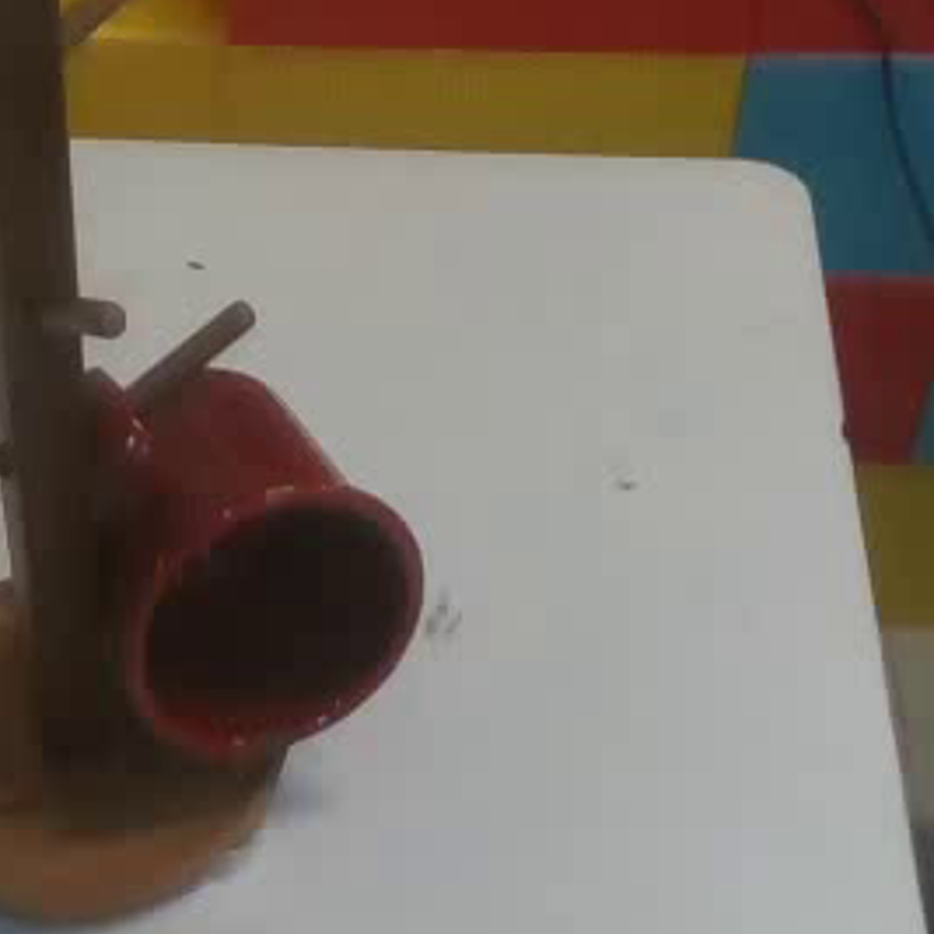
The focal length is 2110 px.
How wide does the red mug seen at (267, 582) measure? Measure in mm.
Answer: roughly 94 mm
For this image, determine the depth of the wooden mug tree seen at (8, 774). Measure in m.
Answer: roughly 0.702 m
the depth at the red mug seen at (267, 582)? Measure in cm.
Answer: roughly 69.6 cm
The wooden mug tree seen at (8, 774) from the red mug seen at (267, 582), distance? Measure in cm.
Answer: roughly 10.7 cm
